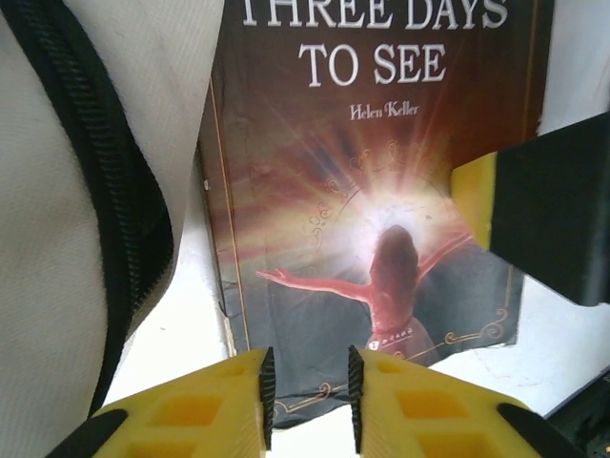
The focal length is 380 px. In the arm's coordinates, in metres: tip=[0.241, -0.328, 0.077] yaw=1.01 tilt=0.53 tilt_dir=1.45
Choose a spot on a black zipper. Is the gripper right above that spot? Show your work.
Black zipper: at (136, 240)
Going straight down, the gripper lands at: (242, 292)
Offset right in the picture ~ -0.036 m
Offset up in the picture ~ 0.033 m
Picture right, in the arm's axes = (cos(yaw), sin(yaw)) = (cos(1.01), sin(1.01)) = (0.532, 0.847)
Picture up, in the arm's axes = (-sin(yaw), cos(yaw)) = (-0.847, 0.532)
Move = offset right * picture right + offset up * picture up = -0.036 * (0.532, 0.847) + 0.033 * (-0.847, 0.532) = (-0.047, -0.013) m
Goal = tip + move = (0.241, -0.328) + (-0.047, -0.013) = (0.194, -0.341) m
Length of the move = sqrt((-0.047)**2 + (-0.013)**2) = 0.049 m
Lined up (within 0.02 m)? 0.049 >= 0.02, so no
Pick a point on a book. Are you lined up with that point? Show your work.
Book: at (346, 105)
Going straight down, the gripper lands at: (242, 292)
Offset right in the picture ~ 0.039 m
Offset up in the picture ~ 0.067 m
Picture right, in the arm's axes = (cos(yaw), sin(yaw)) = (cos(1.01), sin(1.01)) = (0.532, 0.847)
Picture up, in the arm's axes = (-sin(yaw), cos(yaw)) = (-0.847, 0.532)
Move = offset right * picture right + offset up * picture up = 0.039 * (0.532, 0.847) + 0.067 * (-0.847, 0.532) = (-0.036, 0.069) m
Goal = tip + move = (0.241, -0.328) + (-0.036, 0.069) = (0.205, -0.259) m
Length of the move = sqrt((-0.036)**2 + 0.069**2) = 0.078 m
Lined up (within 0.02 m)? 0.078 >= 0.02, so no
